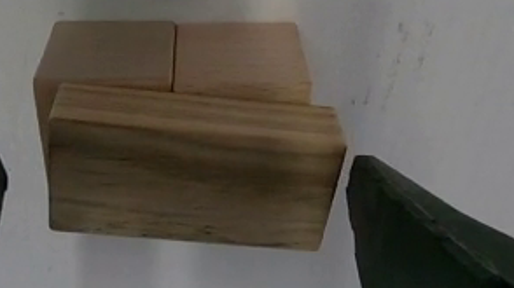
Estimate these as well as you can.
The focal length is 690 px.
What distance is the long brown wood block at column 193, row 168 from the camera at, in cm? Somewhere near 13.8 cm.
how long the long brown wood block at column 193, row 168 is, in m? Approximately 0.058 m.
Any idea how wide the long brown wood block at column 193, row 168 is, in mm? 31 mm or so.
